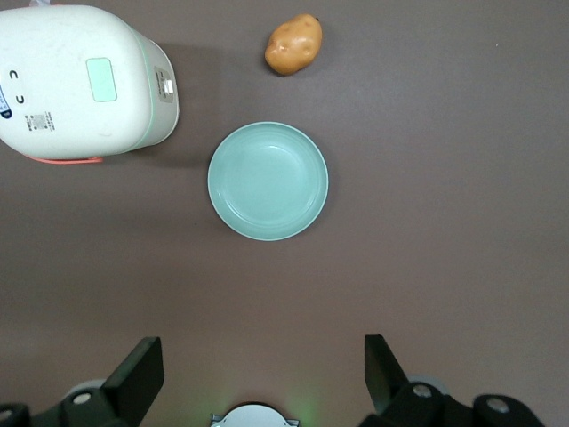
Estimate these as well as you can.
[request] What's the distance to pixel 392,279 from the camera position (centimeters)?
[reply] 63.0 centimeters.
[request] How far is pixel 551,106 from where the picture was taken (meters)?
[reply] 0.554 meters.
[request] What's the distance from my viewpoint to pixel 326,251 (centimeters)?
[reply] 61.5 centimeters.
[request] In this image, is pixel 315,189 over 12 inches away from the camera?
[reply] Yes.
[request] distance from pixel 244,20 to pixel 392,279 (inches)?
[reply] 19.9 inches.
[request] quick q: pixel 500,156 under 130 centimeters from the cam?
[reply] Yes.
